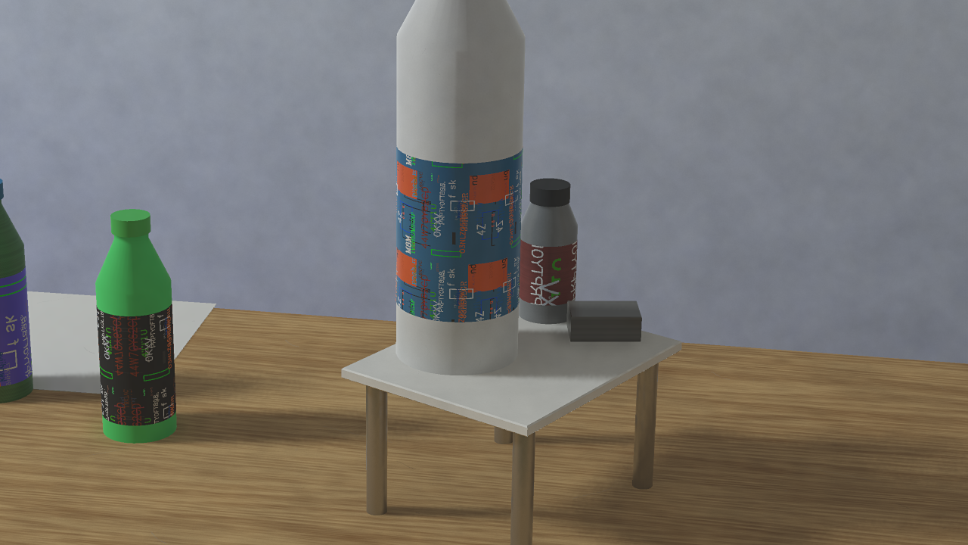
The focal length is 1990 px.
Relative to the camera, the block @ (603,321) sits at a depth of 4.8 feet.
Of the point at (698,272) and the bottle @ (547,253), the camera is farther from the point at (698,272).
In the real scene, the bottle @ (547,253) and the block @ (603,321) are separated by 0.2 feet, point to point.
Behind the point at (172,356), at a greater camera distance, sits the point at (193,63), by 1.8 feet.
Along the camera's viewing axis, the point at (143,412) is 5.1 feet out.
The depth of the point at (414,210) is 4.5 feet.
